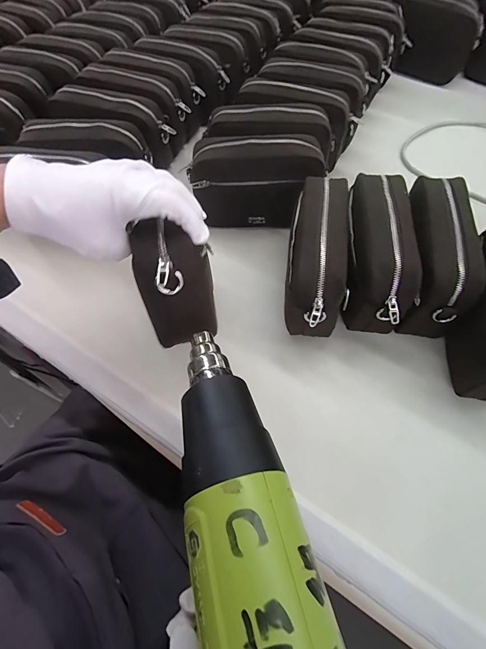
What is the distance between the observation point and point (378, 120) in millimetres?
665

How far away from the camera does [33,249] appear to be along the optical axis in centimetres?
51.6

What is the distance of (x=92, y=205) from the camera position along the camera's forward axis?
24.2 centimetres

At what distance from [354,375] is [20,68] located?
77.3 cm

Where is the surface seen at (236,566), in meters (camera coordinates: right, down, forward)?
(-0.004, 0.124, 0.163)

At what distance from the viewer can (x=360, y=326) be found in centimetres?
40.3

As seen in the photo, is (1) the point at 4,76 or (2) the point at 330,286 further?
(1) the point at 4,76

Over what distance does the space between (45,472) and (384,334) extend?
49.9cm

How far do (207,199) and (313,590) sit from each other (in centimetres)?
46.3

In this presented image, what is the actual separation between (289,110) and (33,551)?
0.645 meters

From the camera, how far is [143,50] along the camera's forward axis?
604mm

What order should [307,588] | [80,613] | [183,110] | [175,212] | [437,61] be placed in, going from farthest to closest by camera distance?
1. [437,61]
2. [183,110]
3. [80,613]
4. [175,212]
5. [307,588]

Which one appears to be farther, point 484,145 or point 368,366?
point 484,145

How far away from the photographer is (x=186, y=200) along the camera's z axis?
0.861 ft

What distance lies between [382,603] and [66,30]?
106.5 cm

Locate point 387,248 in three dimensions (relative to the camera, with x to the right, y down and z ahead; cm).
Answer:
(15.3, -8.0, 33.8)

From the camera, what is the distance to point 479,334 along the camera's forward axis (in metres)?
0.342

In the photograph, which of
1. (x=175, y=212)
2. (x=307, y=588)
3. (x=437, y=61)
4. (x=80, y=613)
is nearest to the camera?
(x=307, y=588)

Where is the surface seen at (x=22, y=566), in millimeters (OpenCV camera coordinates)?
(-220, 241, 319)

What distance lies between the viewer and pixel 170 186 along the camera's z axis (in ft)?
0.863

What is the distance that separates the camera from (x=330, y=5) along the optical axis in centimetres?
68.6

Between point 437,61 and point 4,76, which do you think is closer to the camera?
point 4,76

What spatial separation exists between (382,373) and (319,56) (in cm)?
56.8
